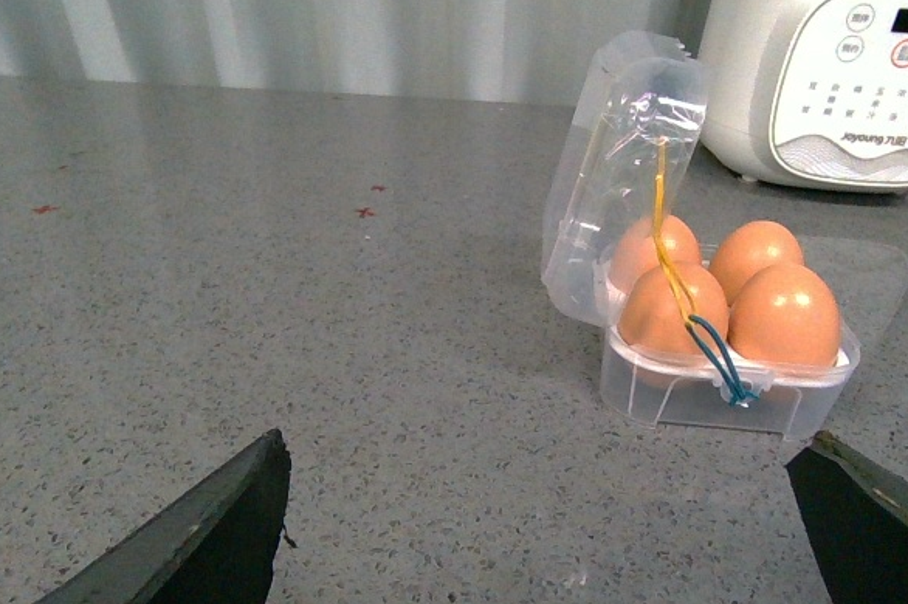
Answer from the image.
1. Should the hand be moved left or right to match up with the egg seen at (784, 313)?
Right
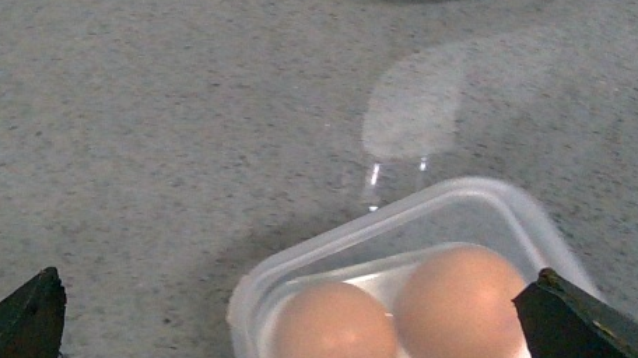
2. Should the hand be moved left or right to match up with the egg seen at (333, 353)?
Right
